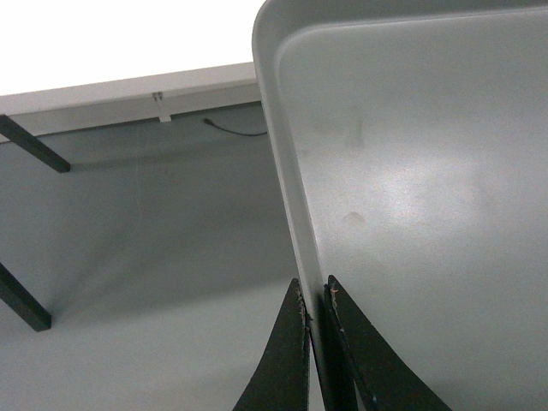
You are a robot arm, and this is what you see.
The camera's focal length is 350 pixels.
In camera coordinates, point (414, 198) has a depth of 11 centimetres.
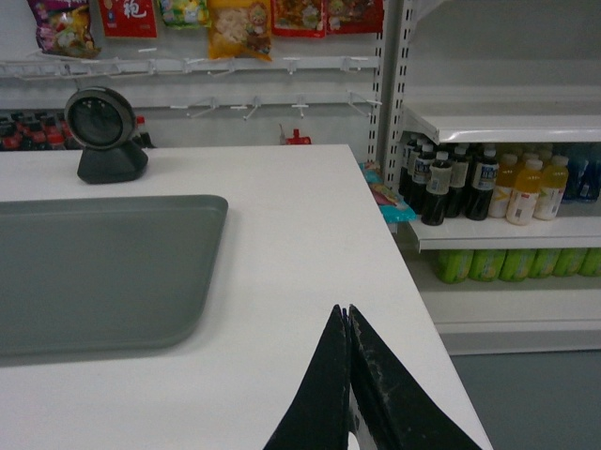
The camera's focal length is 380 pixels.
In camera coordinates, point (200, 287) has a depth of 35 centimetres.
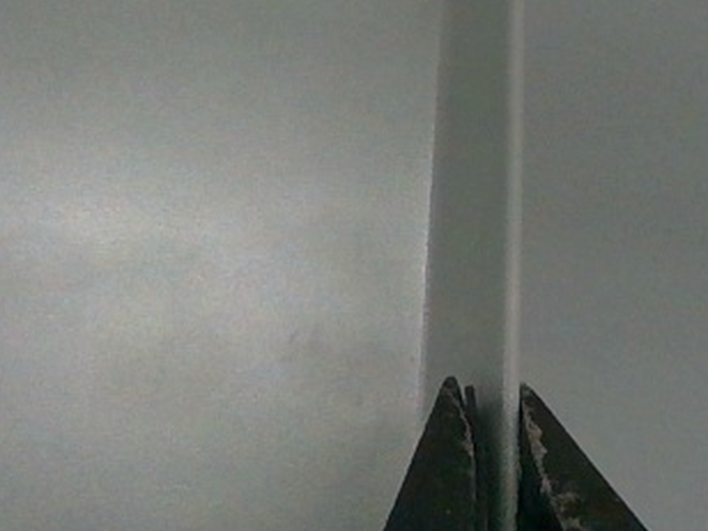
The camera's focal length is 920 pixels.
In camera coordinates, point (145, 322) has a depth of 11 centimetres.
